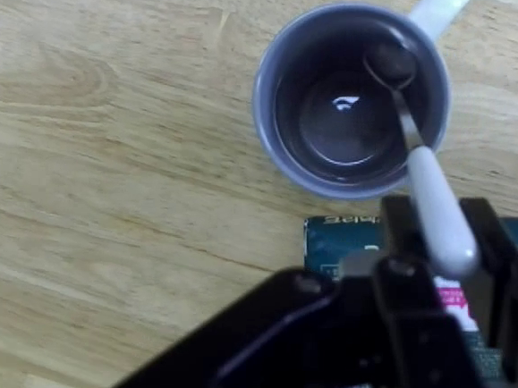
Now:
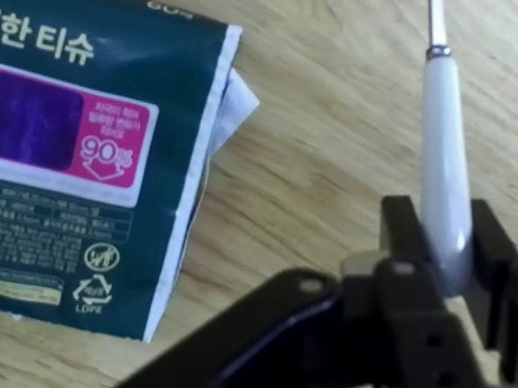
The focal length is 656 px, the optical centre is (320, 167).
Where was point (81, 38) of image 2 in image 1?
hidden
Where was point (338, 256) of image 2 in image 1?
out of view
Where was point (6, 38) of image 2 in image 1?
hidden
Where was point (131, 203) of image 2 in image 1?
out of view
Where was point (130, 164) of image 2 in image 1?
out of view
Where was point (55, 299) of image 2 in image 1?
out of view
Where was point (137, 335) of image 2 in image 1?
out of view
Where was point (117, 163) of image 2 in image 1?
out of view
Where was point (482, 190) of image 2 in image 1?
out of view
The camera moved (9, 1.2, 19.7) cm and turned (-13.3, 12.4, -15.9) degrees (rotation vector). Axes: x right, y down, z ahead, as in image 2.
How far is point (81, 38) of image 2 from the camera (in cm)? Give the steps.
Same point in image 1: hidden, so can't triangulate
Depth by eye ≈ 19.2 cm
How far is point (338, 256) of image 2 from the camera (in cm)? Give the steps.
Same point in image 1: out of view, so can't triangulate
Depth by eye ≈ 25.3 cm
